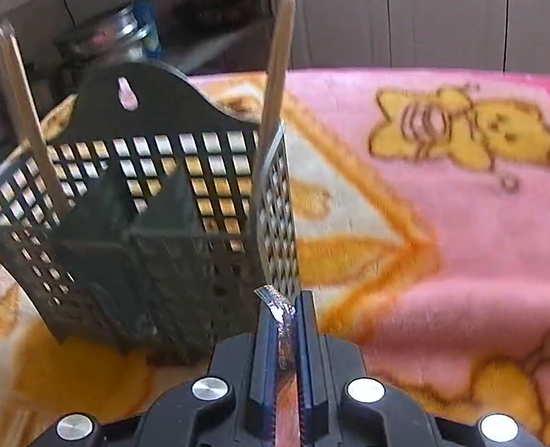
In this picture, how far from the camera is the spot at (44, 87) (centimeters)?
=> 98.2 centimeters
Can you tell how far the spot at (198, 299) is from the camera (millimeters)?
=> 210 millimeters
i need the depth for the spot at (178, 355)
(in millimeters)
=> 253 millimeters
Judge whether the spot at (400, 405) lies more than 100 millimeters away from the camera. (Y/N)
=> N
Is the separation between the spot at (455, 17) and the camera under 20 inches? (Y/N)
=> N
